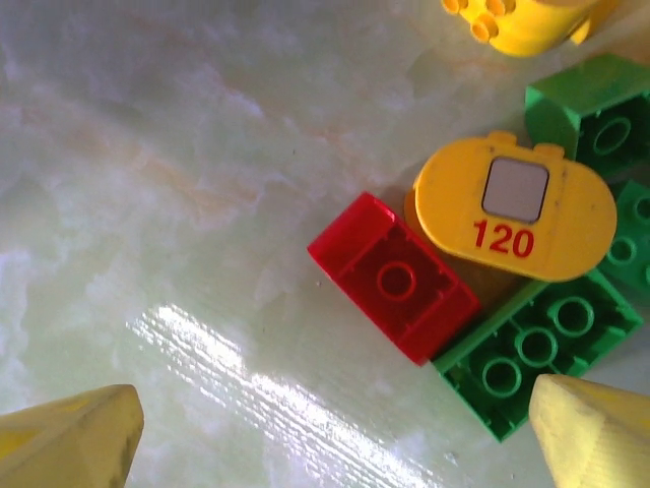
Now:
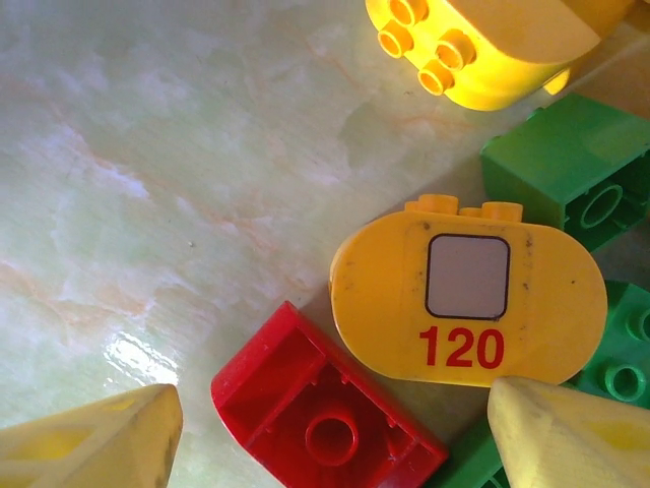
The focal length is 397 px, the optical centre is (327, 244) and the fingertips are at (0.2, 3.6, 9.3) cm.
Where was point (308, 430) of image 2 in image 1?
[379, 273]
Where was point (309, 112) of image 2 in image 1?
[385, 56]
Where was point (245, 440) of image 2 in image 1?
[335, 275]
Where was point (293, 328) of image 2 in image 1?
[372, 205]
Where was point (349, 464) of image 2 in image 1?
[409, 301]
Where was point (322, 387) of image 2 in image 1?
[391, 243]
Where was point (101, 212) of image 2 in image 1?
[229, 127]
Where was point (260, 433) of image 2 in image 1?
[346, 270]
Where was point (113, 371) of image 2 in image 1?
[231, 243]
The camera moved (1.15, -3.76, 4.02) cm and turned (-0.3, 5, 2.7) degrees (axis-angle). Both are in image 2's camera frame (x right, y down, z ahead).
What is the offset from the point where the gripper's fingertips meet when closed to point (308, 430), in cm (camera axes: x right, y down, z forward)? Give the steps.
Same point in image 1: (379, 273)
Lens distortion: small
With the camera's turn undone = (379, 273) rotated by (0.3, -5, -2.7) degrees = (345, 269)
Parallax in y = 269 - 430 = -161 px
Pixels from centre = 269 - 244 = 25 px
Depth = (focal length * move down - pixels from centre * move ahead) / parallax = (397 * (-3.76) - 25 * 4.02) / (-161) = (-1492.72 - 100.5) / (-161) = -1593.22 / (-161) = 9.9 cm
Right of the camera = (x - centre x) * depth / focal length = (308 - 327) * 9.9 / 397 = -0.5 cm
Down from the camera = (y - centre y) * depth / focal length = (430 - 244) * 9.9 / 397 = 4.6 cm
From the fingertips = (right, down, depth) - fingertips = (-0.5, 4.6, 9.9) - (0.2, 3.6, 9.3) = (-0.7, 1.0, 0.6) cm
Between the fingers? maybe
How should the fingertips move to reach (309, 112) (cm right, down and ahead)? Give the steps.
Same point in image 1: (385, 56)
Lens distortion: small
With the camera's turn undone = (385, 56) rotated by (0.3, -5, -2.7) degrees = (341, 53)
Parallax in y = 53 - 112 = -59 px
Pixels from centre = 53 - 244 = -191 px
Depth = (focal length * move down - pixels from centre * move ahead) / parallax = (397 * (-3.76) - (-191) * 4.02) / (-59) = (-1492.72 - (-767.82)) / (-59) = -724.9 / (-59) = 12.3 cm
Right of the camera = (x - centre x) * depth / focal length = (309 - 327) * 12.3 / 397 = -0.6 cm
Down from the camera = (y - centre y) * depth / focal length = (112 - 244) * 12.3 / 397 = -4.1 cm
From the fingertips = (right, down, depth) - fingertips = (-0.6, -4.1, 12.3) - (0.2, 3.6, 9.3) = (-0.8, -7.7, 3.0) cm
Between the fingers? no
